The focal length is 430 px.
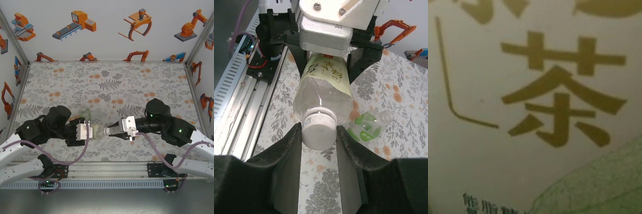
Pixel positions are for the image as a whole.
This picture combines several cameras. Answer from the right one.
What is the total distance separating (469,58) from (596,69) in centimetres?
1.6

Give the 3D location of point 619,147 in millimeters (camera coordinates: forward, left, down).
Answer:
(60, -12, 6)

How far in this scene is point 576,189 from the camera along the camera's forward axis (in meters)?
0.064

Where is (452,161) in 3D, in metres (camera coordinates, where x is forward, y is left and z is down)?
(0.068, 0.012, 0.008)

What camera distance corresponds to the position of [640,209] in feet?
0.225

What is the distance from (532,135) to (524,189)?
0.010 m

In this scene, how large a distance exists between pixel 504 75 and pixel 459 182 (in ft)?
0.078

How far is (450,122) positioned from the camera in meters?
0.062

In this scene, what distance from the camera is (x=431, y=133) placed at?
66 millimetres

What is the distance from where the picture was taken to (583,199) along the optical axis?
65 millimetres

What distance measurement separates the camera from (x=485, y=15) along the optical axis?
0.050m

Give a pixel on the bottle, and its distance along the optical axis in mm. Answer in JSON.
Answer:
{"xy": [564, 18], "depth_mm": 49}

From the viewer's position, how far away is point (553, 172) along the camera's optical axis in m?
0.063

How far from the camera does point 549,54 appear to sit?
0.051m

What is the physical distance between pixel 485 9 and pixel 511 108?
0.014m
